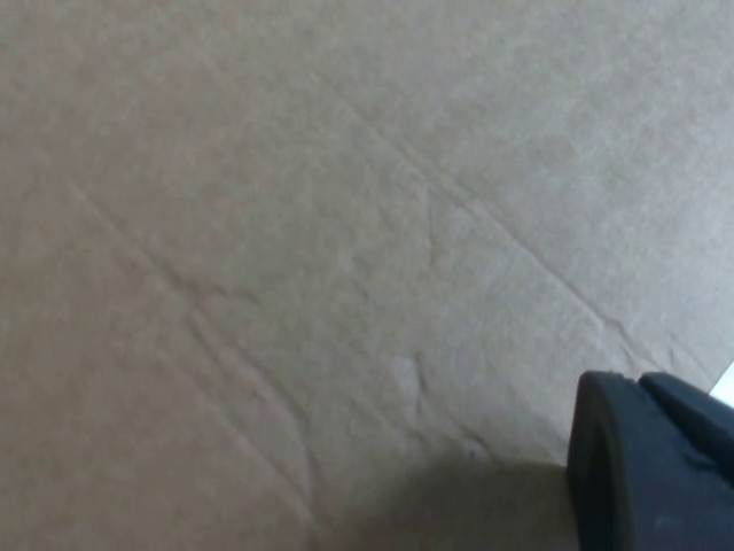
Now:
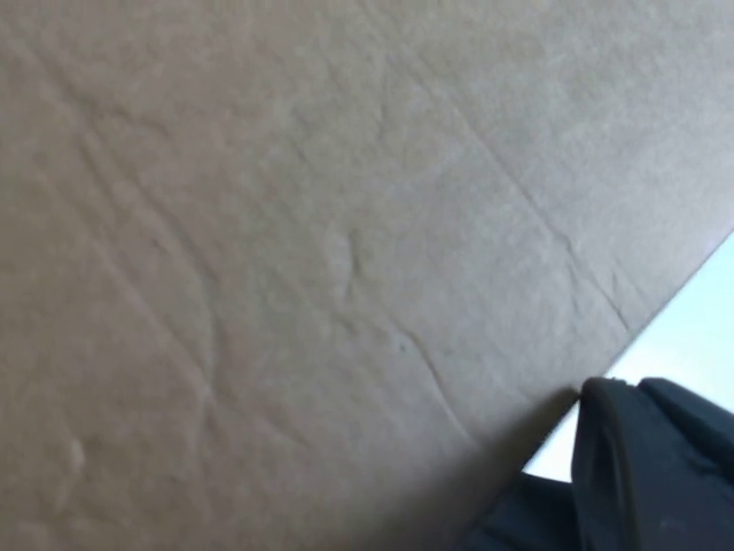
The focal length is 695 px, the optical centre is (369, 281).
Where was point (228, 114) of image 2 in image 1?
[301, 272]
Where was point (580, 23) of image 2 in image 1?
[608, 114]
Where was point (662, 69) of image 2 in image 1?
[696, 138]
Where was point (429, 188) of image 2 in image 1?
[480, 301]
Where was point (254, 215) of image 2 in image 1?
[331, 355]
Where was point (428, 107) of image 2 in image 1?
[471, 227]
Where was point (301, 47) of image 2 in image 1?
[354, 200]
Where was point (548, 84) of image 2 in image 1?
[582, 180]
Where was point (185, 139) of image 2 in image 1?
[269, 301]
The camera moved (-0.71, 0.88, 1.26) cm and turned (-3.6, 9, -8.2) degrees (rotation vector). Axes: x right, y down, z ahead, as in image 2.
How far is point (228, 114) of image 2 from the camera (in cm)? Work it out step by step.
In image 1: (301, 272)
Lens distortion: small
Corrected for the turn = (301, 272) rotated by (3.6, -9, 8.2) degrees = (193, 210)
Parallax in y = 210 - 114 = 96 px
Pixels from centre = 210 - 281 = -71 px
Depth = (focal length * move down - pixels from centre * move ahead) / parallax = (695 * 0.88 - (-71) * 1.26) / 96 = (611.6 - (-89.46)) / 96 = 701.06 / 96 = 7.3 cm
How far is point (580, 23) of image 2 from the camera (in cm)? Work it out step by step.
In image 1: (608, 114)
Lens distortion: small
Corrected for the turn = (608, 114) rotated by (3.6, -9, 8.2) degrees = (518, 103)
Parallax in y = 103 - 23 = 80 px
Pixels from centre = 103 - 281 = -178 px
Depth = (focal length * move down - pixels from centre * move ahead) / parallax = (695 * 0.88 - (-178) * 1.26) / 80 = (611.6 - (-224.28)) / 80 = 835.88 / 80 = 10.4 cm
